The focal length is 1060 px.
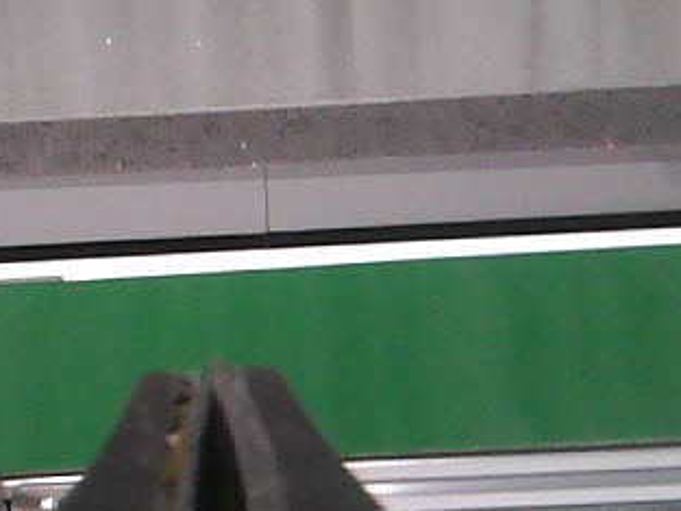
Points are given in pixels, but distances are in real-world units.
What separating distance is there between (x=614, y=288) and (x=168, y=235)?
1.027 ft

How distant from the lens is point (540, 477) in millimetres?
359

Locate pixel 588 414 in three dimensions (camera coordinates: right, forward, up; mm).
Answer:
(82, 378, -53)

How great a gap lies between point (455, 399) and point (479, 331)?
5.2 centimetres

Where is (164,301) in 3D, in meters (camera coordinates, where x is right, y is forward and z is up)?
(-0.077, 0.463, -0.020)

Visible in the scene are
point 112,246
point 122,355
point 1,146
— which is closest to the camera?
point 122,355

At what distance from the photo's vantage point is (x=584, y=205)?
0.70 m

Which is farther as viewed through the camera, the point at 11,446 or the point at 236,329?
the point at 236,329

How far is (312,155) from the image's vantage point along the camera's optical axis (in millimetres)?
663

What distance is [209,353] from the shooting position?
421 mm

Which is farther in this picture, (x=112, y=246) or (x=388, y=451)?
(x=112, y=246)

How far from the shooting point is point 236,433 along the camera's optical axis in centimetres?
10.3

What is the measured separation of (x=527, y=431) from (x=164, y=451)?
283mm

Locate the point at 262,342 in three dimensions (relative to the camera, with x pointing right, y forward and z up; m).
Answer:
(-0.031, 0.429, -0.035)

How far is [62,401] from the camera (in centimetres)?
39.0

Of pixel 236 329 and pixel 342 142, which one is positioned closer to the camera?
pixel 236 329

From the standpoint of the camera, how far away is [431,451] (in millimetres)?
358

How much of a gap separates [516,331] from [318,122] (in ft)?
0.85

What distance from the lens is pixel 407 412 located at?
380 mm

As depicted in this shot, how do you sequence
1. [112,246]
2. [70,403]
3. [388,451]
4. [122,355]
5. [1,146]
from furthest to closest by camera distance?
[112,246]
[1,146]
[122,355]
[70,403]
[388,451]

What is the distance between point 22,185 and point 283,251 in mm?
172

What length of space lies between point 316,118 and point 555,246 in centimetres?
16.7

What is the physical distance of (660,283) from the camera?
1.544 feet
